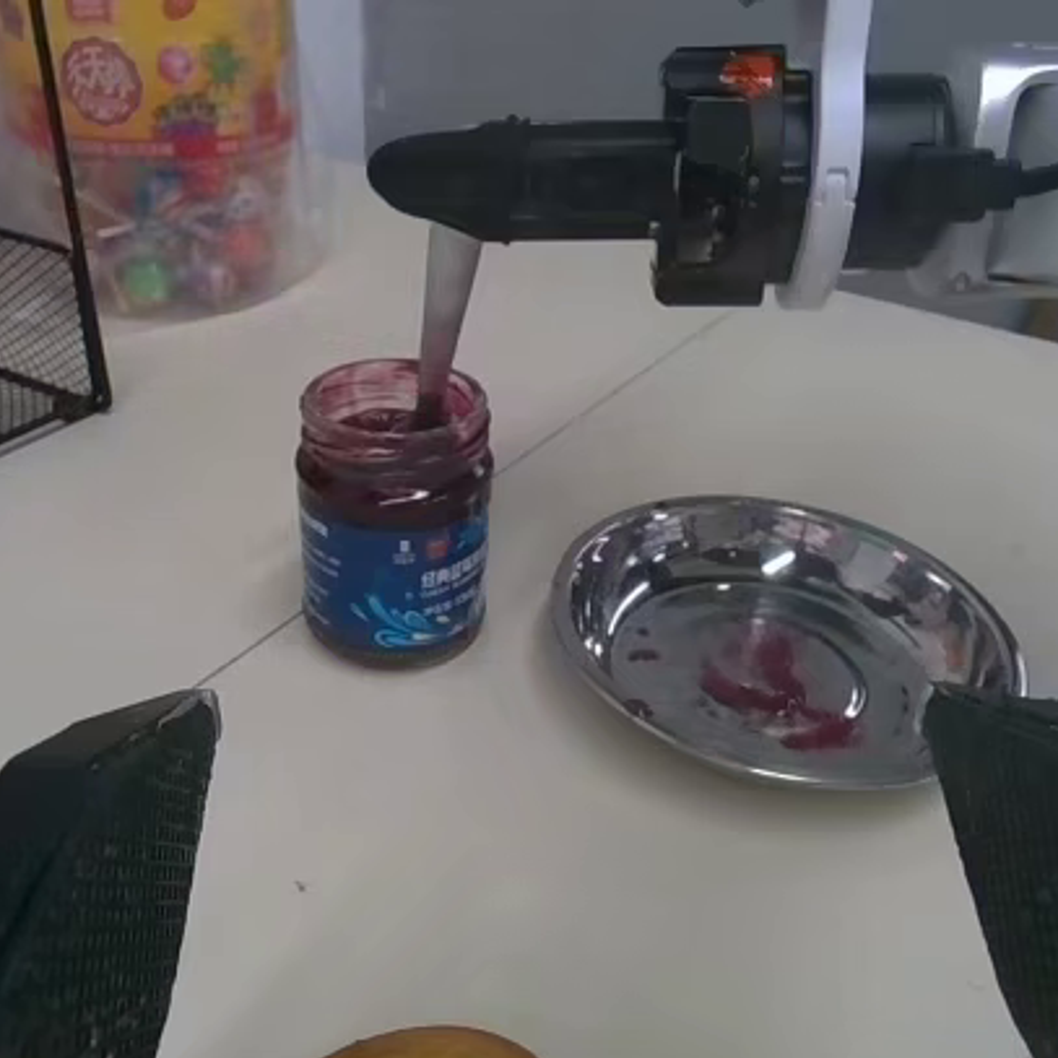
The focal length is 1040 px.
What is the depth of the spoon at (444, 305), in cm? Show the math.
True size: about 5.0 cm
Opposite edges: (427, 408), (457, 231)
Size in pixels = sqrt((457 - 427)^2 + (408 - 231)^2) = 180 px
Distance = focal length * true size / size in pixels = 1040 * 5.0 / 180 = 28.9 cm
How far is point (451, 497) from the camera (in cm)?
29.2
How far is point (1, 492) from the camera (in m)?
0.397
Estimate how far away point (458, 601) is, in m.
0.316
